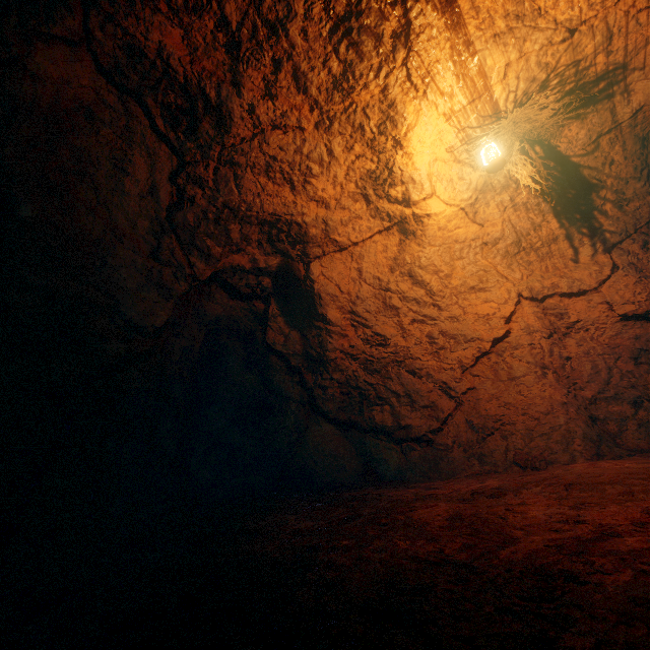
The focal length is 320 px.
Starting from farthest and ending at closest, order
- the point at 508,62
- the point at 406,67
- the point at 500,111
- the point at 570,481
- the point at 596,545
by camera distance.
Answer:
the point at 500,111 > the point at 508,62 > the point at 406,67 > the point at 570,481 > the point at 596,545

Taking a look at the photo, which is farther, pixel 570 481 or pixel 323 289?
pixel 323 289

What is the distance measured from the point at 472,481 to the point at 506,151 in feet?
16.7

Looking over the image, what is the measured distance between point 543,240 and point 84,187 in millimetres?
6821

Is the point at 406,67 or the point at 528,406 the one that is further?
the point at 528,406

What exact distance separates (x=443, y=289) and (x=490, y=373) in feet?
5.25

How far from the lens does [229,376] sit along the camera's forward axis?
616cm

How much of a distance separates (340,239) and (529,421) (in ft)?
13.0

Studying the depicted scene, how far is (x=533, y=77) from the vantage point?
4.56 metres

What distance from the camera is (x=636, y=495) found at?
2.28 meters

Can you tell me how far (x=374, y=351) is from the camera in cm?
595

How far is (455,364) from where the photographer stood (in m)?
5.50

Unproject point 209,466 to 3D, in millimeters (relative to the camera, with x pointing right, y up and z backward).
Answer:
(-1908, -2345, -5379)

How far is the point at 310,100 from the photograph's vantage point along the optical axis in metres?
4.01

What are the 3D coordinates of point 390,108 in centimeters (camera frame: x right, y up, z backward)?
(85, 280, -420)

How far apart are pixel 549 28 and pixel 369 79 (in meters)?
2.43

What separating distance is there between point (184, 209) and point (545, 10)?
5073 mm

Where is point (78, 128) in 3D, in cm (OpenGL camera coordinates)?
(-248, 198, -327)

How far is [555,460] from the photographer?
382cm

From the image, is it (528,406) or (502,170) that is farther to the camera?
(502,170)

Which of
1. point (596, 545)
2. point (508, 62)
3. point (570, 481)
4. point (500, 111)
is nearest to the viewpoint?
point (596, 545)

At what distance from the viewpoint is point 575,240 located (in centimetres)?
563

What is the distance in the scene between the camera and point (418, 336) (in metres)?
5.82
